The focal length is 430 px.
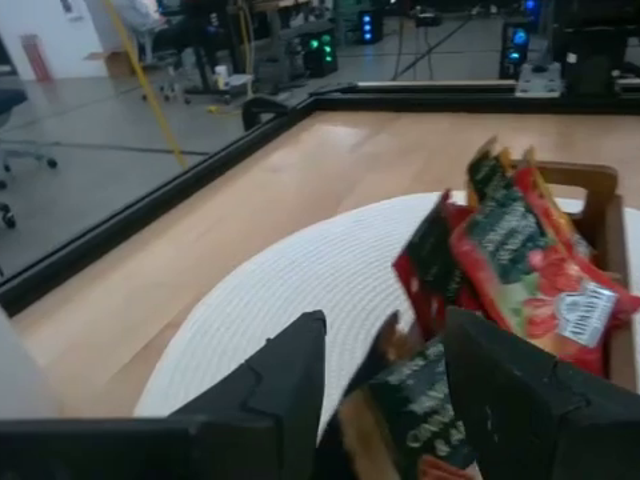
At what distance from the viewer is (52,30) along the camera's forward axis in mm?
4884

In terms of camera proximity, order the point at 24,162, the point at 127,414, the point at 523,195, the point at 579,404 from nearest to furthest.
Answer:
the point at 579,404 → the point at 523,195 → the point at 127,414 → the point at 24,162

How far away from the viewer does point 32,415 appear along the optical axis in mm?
203

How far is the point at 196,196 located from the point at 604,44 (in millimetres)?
487

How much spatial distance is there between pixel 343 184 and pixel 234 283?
0.543 ft

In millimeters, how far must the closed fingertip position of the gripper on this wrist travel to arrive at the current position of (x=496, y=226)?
73

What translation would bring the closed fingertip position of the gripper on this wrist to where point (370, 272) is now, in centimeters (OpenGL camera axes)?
(1.8, -0.2, -18.0)

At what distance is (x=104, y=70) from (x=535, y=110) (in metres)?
5.763

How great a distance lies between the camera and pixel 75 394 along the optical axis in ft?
0.778

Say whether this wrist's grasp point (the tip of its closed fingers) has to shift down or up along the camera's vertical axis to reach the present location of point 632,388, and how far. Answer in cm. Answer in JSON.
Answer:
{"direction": "down", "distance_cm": 2.8}

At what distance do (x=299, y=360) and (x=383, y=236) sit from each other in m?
0.255

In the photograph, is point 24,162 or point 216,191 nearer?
point 216,191

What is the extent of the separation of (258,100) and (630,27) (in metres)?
0.464

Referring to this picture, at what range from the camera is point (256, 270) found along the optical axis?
0.310m

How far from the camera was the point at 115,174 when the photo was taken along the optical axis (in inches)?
115.46

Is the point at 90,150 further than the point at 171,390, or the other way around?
the point at 90,150

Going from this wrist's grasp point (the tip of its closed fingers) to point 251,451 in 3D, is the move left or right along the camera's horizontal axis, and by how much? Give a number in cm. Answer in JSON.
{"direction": "left", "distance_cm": 2.3}

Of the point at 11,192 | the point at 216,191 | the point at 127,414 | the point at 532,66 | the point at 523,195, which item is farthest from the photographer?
the point at 11,192

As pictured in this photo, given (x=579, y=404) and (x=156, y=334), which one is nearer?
(x=579, y=404)

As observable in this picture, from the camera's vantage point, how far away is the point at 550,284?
0.155 metres

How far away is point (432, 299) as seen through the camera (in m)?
0.152

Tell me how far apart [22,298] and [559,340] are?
33.6 cm

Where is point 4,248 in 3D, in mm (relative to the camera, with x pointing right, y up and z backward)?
(-1576, -44, -2221)

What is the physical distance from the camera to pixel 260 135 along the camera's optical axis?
21.49 inches

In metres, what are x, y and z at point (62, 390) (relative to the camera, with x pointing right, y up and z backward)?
(-0.141, -0.082, -0.240)

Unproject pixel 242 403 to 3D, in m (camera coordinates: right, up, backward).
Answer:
(-0.011, -0.023, -0.061)

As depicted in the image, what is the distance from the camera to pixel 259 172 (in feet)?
1.555
